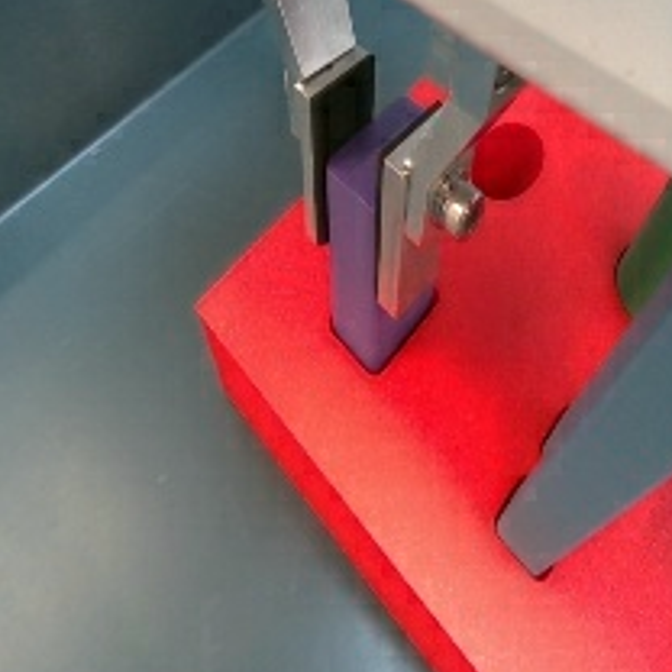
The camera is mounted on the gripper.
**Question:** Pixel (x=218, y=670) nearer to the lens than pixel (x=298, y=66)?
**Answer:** No.

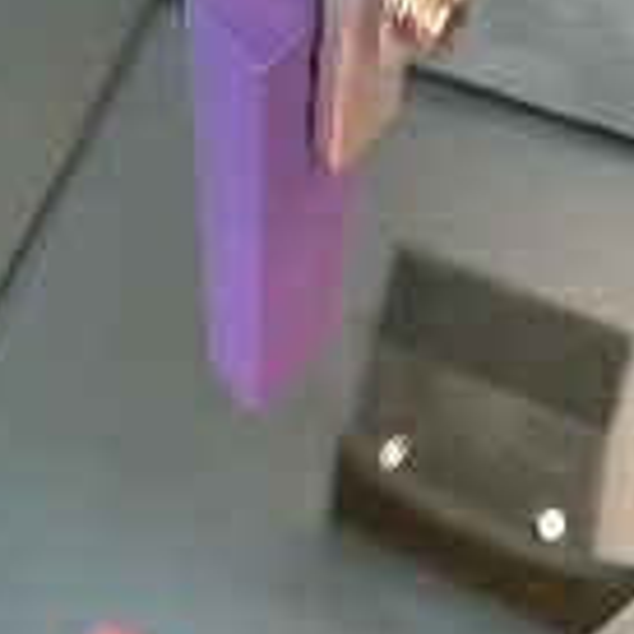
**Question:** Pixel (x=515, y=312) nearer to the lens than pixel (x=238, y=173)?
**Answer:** No.

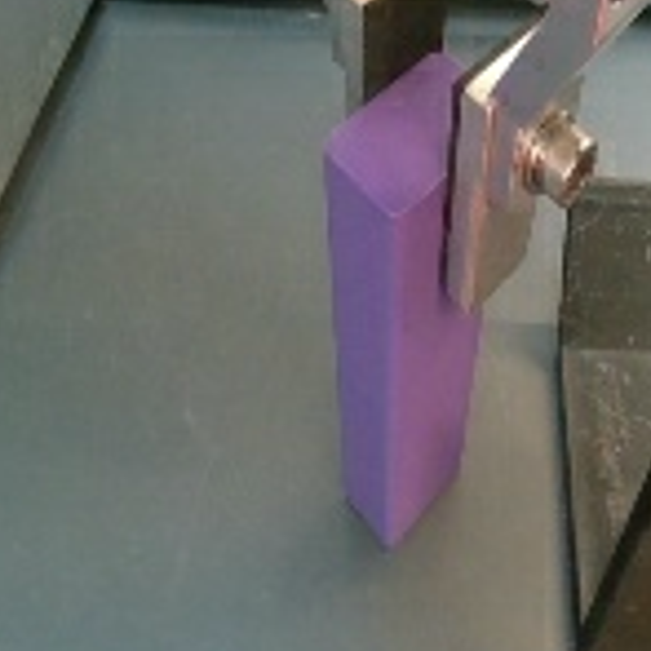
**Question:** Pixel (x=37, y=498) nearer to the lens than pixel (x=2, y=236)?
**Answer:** Yes.

